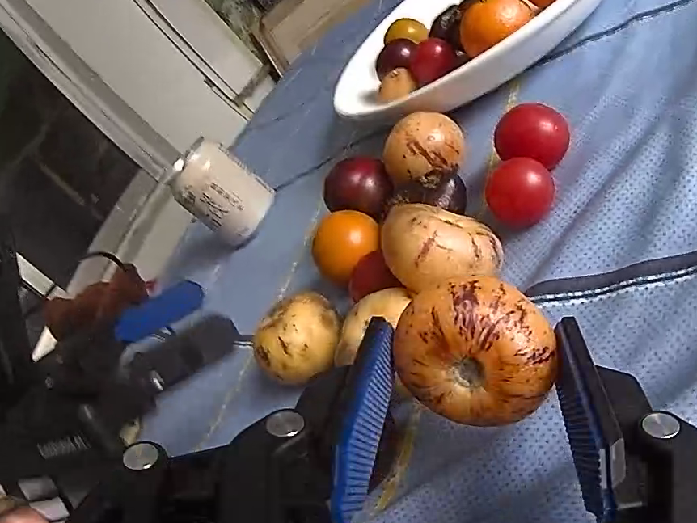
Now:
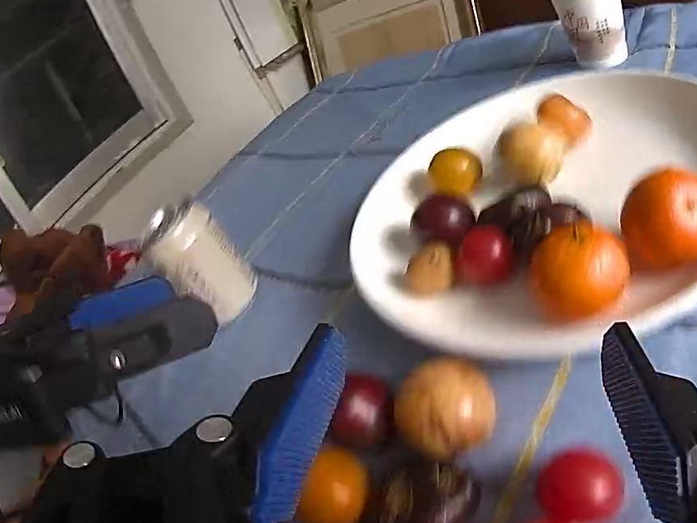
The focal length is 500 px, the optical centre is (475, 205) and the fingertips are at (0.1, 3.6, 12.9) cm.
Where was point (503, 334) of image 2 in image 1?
[453, 86]
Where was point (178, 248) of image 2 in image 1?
[199, 168]
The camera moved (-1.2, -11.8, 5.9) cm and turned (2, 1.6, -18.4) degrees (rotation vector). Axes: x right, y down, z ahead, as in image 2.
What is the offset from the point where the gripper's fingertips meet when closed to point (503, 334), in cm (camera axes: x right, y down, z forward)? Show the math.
Same point in image 1: (453, 86)
Lens distortion: small
Corrected for the turn = (453, 86) rotated by (-2, -1.6, 18.4) degrees = (475, 101)
Parallax in y = 101 - 334 = -233 px
Pixels from centre = 101 - 205 = -104 px
Depth = (focal length * move down - pixels from centre * move ahead) / parallax = (500 * (-11.8) - (-104) * 5.9) / (-233) = (-5900 - (-613.6)) / (-233) = -5286.4 / (-233) = 22.7 cm
Right of the camera = (x - centre x) * depth / focal length = (503 - 475) * 22.7 / 500 = 1.3 cm
Down from the camera = (y - centre y) * depth / focal length = (334 - 205) * 22.7 / 500 = 5.9 cm
Offset = (right, down, depth) - fingertips = (1.3, 5.9, 22.7) - (0.1, 3.6, 12.9) = (1.2, 2.3, 9.8) cm
Between the fingers? no
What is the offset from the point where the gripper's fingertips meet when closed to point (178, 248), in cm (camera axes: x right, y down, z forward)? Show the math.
Same point in image 1: (199, 168)
Lens distortion: too large to triangulate
Depth: about 30.0 cm
Right of the camera: about -20.6 cm
Down from the camera: about 3.0 cm
Offset = (right, down, depth) - fingertips = (-20.6, 3.0, 30.0) - (0.1, 3.6, 12.9) = (-20.7, -0.6, 17.1) cm
Between the fingers? no
